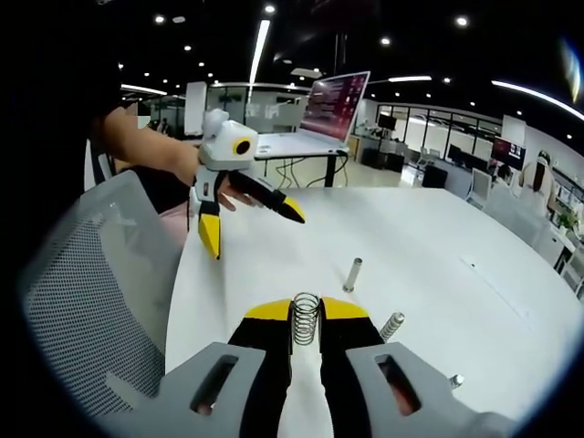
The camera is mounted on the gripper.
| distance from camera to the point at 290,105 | 5027 millimeters |
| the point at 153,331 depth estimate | 158 millimeters |
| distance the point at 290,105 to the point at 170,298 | 5853 millimeters |
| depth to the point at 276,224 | 415 millimeters |
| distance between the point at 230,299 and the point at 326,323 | 192 millimeters |
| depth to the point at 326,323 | 81 millimeters |
